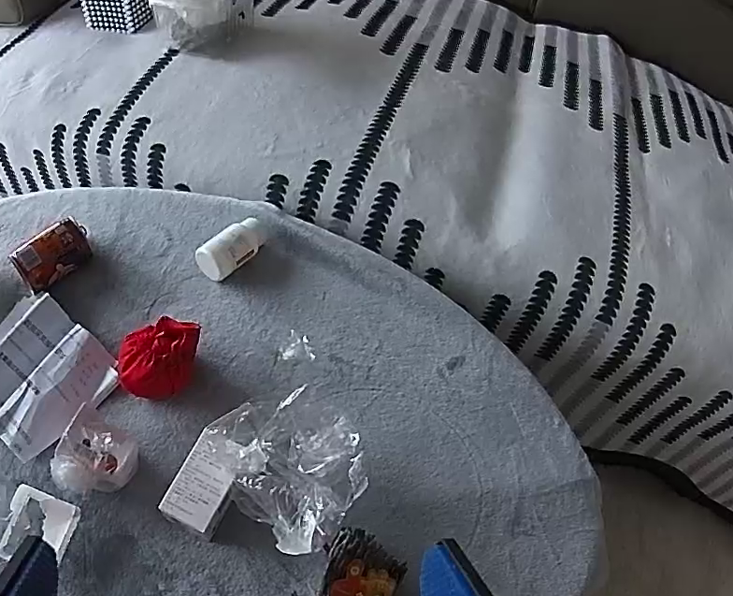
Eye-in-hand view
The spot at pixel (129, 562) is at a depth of 46.2 cm.
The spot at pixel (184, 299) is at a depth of 63.9 cm.
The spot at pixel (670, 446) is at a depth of 87.5 cm.
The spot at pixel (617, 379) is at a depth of 80.1 cm.
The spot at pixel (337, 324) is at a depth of 64.5 cm.
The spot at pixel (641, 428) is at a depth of 87.0 cm.
